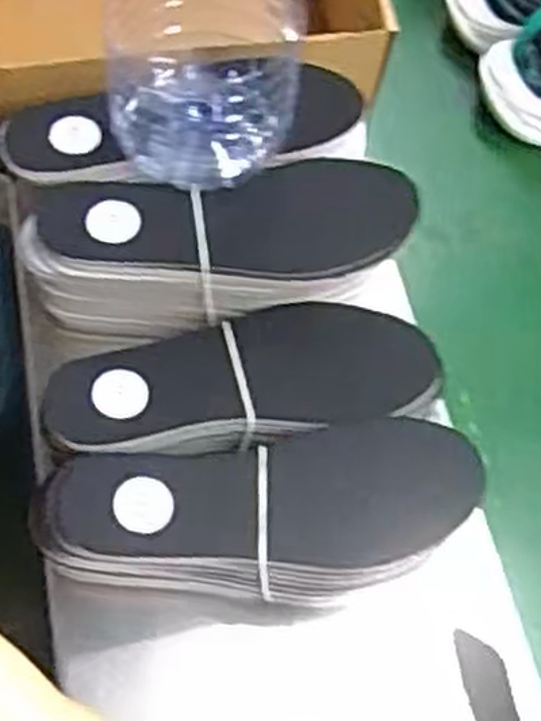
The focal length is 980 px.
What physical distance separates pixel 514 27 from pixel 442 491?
1.277ft

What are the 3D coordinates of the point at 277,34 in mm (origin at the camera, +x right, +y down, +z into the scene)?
(5, -196, 574)

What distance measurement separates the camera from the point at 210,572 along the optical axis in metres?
0.50

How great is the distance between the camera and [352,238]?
54.2cm

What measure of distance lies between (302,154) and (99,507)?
0.768 ft

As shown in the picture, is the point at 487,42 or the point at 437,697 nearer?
the point at 437,697

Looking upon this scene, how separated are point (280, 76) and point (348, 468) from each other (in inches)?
9.51

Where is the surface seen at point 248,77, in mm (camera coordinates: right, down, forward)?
(-13, -173, 584)

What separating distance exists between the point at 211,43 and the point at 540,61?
24.8cm

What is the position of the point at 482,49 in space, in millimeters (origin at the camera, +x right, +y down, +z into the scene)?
(160, -235, 732)

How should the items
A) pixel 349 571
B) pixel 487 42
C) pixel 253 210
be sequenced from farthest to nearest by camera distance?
pixel 487 42 → pixel 253 210 → pixel 349 571

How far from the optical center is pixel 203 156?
54.8cm

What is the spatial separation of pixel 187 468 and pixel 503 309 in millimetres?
265

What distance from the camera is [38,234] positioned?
0.53 metres

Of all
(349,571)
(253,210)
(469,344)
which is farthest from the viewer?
(469,344)

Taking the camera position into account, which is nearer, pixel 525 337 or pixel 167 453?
pixel 167 453

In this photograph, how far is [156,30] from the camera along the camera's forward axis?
1.830 feet

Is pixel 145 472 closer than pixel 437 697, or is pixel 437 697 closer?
pixel 145 472

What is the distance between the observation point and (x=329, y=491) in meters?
0.51

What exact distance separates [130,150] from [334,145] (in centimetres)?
12.1

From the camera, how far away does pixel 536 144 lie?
71.7 cm

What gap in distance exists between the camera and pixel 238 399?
1.744ft

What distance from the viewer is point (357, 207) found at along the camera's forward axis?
55.6 cm
